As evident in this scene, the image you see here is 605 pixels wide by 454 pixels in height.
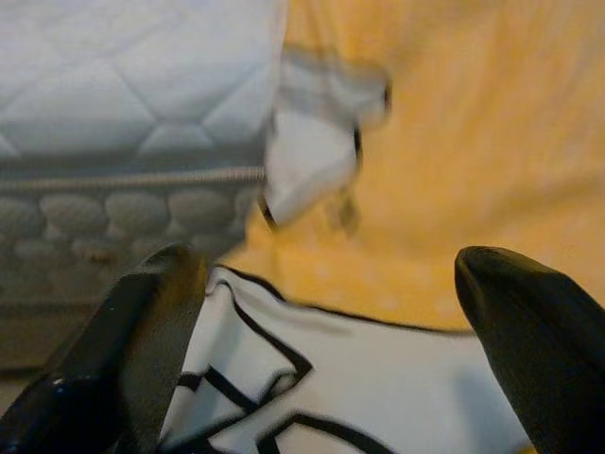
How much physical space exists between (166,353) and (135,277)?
0.02 meters

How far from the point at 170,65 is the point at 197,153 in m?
0.08

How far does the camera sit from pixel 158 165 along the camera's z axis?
366 millimetres

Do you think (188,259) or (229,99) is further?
(229,99)

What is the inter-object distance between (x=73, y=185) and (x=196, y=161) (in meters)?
0.13

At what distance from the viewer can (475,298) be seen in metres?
0.10

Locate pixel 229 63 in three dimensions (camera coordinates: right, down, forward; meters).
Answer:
(-0.065, -0.143, 0.344)

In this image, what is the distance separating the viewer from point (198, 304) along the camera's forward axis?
0.10 metres

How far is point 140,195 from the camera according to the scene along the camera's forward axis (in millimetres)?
389

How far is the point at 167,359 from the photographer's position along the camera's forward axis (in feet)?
0.26

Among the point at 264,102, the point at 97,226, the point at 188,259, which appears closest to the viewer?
the point at 188,259

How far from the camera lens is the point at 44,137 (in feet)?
1.15

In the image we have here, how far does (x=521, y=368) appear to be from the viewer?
0.256 ft

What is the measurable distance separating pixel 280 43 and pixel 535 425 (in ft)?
1.12

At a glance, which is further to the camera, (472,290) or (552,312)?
(472,290)

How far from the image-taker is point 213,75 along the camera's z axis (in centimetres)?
34.2

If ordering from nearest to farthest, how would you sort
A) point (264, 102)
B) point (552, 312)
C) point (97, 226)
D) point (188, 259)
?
point (552, 312)
point (188, 259)
point (264, 102)
point (97, 226)

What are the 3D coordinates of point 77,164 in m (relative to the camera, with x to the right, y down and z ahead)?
(-0.210, -0.056, 0.362)

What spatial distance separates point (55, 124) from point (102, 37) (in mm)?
99

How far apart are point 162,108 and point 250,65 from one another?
0.285 feet

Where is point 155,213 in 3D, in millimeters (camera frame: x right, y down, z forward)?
(-154, -11, 407)

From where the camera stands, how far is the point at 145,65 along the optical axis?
348 millimetres

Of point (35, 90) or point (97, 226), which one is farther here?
point (97, 226)
